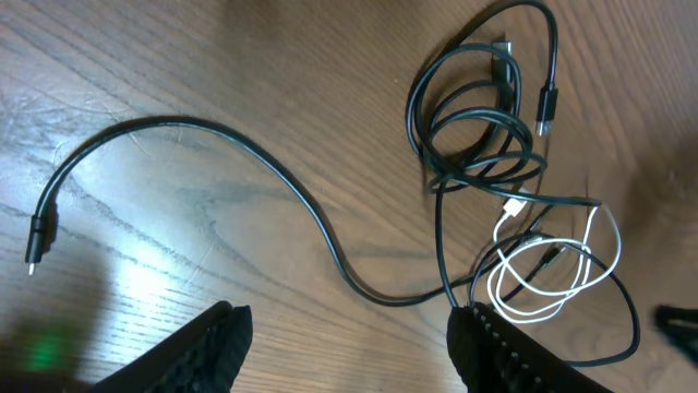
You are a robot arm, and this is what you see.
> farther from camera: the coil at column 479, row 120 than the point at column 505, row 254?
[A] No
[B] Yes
[A] No
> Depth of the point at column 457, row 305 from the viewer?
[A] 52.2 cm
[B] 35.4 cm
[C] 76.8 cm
[B] 35.4 cm
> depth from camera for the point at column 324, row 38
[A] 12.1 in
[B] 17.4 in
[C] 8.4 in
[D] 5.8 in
[C] 8.4 in
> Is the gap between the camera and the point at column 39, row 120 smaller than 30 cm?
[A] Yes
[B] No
[A] Yes
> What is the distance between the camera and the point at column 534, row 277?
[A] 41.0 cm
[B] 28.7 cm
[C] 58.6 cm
[A] 41.0 cm
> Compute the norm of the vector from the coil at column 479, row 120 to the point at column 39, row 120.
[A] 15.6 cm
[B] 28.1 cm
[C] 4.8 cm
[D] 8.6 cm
[B] 28.1 cm
